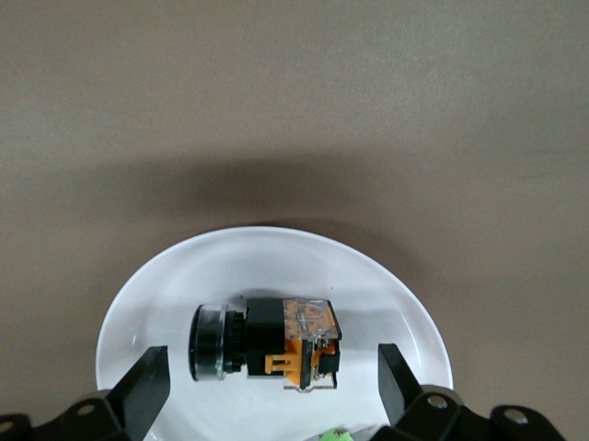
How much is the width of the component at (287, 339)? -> 36 millimeters.
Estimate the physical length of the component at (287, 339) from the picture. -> 66 millimeters.
